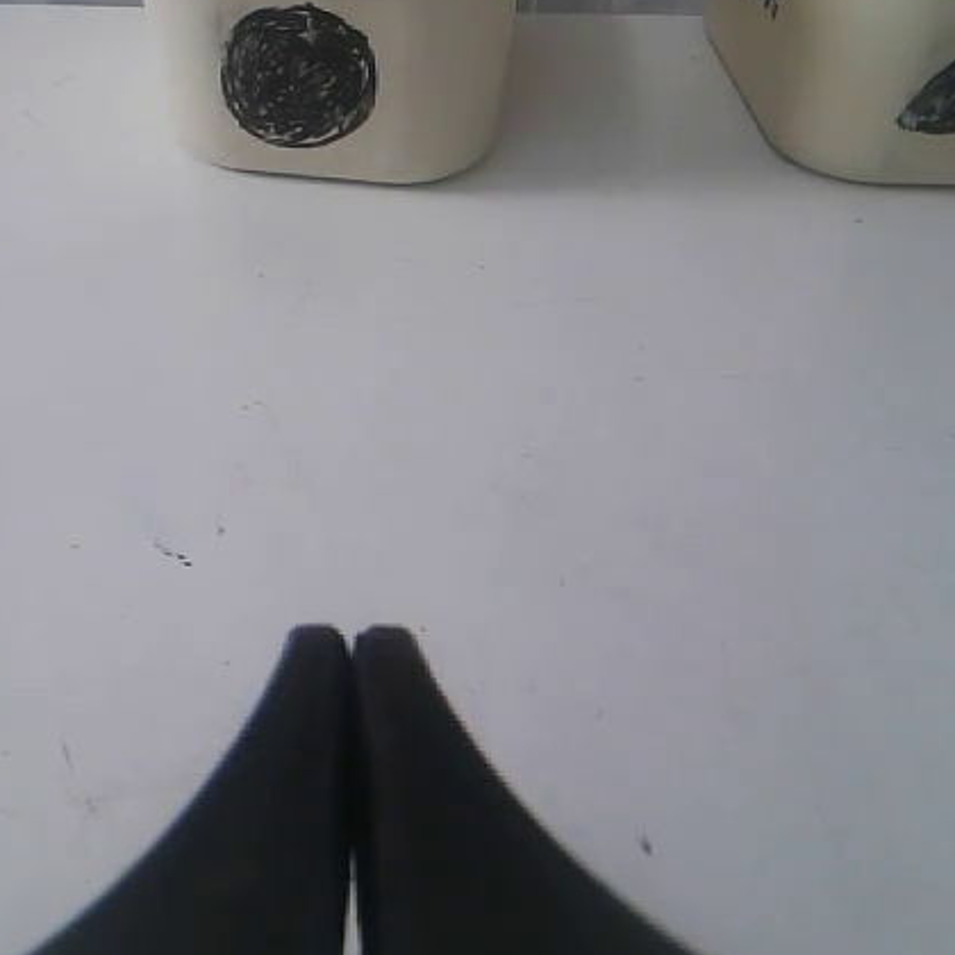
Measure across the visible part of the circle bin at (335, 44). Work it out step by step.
Real size ≈ 14.8 cm
Edges: (160, 48), (508, 48)
Size in the image = 508 - 160 = 348 px
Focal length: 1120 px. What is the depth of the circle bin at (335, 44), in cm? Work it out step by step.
Distance from the camera = focal length * real size / size in the image = 1120 * 14.8 / 348 = 47.6 cm
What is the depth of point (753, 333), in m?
0.43
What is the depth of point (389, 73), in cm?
46.1
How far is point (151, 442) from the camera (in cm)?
36.8
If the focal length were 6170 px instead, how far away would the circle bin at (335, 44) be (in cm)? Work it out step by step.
Distance from the camera = focal length * real size / size in the image = 6170 * 14.8 / 348 = 262.4 cm
